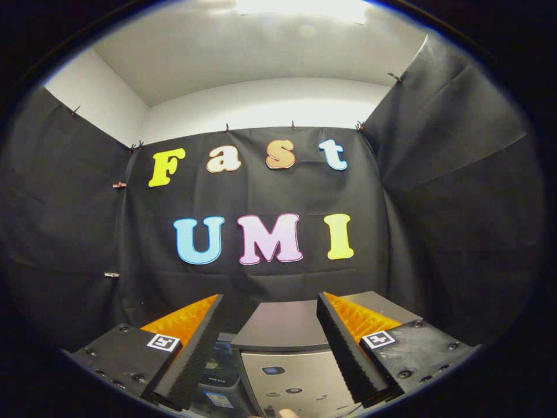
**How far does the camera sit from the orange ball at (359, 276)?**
I'd need a view that shows the orange ball, and this one doesn't.

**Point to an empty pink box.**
I can't see the empty pink box here.

